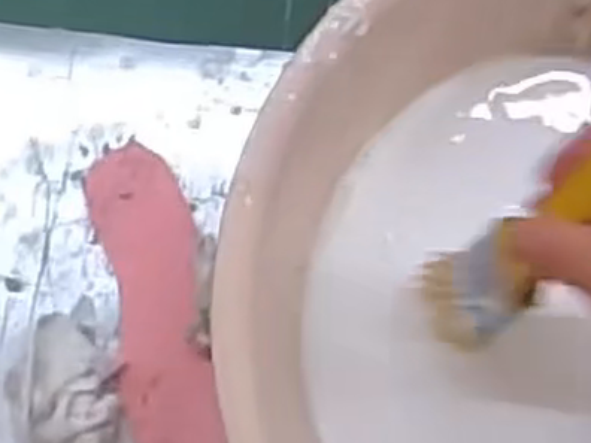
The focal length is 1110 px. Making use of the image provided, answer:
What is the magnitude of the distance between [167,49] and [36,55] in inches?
2.41

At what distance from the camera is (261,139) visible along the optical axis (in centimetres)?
38.4

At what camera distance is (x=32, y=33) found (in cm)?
52.2

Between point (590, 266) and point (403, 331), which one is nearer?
point (590, 266)

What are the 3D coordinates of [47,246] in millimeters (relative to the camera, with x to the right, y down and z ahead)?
(-113, 12, 497)

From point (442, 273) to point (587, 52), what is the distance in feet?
0.415

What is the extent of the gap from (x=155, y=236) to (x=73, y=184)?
0.148 ft

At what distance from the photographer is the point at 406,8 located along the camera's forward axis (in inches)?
15.75

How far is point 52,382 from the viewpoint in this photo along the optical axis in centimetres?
46.9

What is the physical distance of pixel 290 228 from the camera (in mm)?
428

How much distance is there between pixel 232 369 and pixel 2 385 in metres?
0.148

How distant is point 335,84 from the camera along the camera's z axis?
39.8 cm

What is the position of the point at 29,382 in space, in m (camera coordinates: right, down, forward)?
(-0.112, 0.068, 0.460)

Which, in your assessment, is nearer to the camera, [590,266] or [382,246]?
[590,266]

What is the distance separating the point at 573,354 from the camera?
0.447 meters

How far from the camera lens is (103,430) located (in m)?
0.470

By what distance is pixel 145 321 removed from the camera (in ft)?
1.613

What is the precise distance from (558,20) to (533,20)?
0.012 metres

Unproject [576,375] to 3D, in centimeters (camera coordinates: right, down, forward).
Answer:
(11.3, 6.2, 44.9)

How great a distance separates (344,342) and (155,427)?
3.60 inches
